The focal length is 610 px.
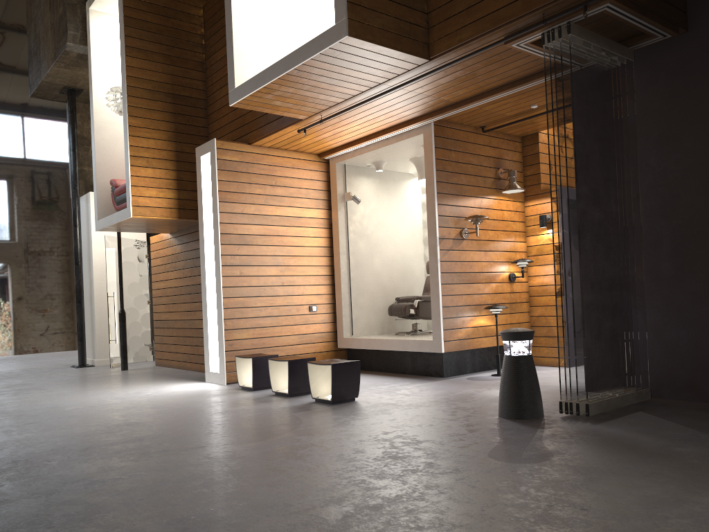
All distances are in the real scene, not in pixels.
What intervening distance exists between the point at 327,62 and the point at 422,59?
840 mm

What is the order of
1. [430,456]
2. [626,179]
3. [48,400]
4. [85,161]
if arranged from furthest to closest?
[85,161], [48,400], [626,179], [430,456]

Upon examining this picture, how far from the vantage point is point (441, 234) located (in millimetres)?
7197

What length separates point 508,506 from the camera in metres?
2.79

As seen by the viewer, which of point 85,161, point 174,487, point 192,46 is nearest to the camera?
point 174,487

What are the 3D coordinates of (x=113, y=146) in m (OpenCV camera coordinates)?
(-3.73, -2.32, 9.48)

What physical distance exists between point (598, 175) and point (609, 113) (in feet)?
1.84

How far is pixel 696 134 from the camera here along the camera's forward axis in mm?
5040

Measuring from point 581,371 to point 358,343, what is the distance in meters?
4.02

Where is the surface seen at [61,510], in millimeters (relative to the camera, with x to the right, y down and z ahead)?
(-1441, 1052, 3013)

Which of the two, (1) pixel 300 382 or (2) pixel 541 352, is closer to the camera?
(1) pixel 300 382

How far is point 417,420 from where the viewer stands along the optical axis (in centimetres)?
487

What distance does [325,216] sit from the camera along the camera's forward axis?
869 centimetres

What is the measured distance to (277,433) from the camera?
459cm

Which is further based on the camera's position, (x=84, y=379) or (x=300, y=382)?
(x=84, y=379)

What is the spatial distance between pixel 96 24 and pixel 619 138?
8.04 m

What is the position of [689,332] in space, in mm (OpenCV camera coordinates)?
(2800, 302, 5130)

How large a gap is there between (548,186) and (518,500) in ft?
19.9

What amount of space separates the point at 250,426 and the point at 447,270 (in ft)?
10.8

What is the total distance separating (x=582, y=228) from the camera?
4621mm

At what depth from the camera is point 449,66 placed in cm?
559

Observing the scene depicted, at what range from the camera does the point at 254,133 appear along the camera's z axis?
7.85 metres

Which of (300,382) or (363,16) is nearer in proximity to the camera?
(363,16)
